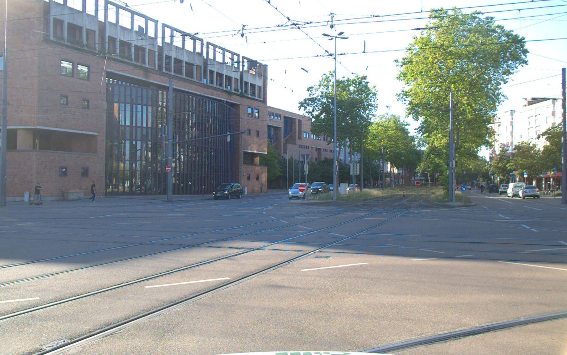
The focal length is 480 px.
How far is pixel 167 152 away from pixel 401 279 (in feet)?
141

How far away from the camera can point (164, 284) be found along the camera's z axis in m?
7.73

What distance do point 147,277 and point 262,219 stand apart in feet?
44.8

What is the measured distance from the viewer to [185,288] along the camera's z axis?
7.55 m

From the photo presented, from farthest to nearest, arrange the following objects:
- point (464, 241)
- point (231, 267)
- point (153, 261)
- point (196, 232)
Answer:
point (196, 232) > point (464, 241) > point (153, 261) > point (231, 267)

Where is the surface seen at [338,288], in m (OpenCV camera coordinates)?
(0.78, 1.66, 7.30)

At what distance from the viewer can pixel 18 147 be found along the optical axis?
179 feet

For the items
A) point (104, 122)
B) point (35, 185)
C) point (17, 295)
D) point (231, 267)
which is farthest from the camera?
point (104, 122)

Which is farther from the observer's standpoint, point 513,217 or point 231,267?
point 513,217

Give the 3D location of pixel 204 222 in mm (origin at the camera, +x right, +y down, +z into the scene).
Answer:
(-3529, 1924, 20132)

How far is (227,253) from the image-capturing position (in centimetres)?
1135

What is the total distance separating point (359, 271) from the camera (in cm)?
871

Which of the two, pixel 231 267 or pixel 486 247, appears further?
pixel 486 247

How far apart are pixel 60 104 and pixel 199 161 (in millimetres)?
17800

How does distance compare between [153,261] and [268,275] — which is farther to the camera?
[153,261]

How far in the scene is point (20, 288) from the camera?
7.44m

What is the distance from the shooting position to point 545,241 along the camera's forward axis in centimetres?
1332

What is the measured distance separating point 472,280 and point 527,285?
0.83 metres

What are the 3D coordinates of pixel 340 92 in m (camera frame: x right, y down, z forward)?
(5.85, -8.72, 53.12)

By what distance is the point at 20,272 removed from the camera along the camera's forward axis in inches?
349

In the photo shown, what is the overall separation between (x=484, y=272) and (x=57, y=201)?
4492 centimetres

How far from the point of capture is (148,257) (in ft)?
35.5

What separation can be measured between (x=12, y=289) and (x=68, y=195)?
1637 inches
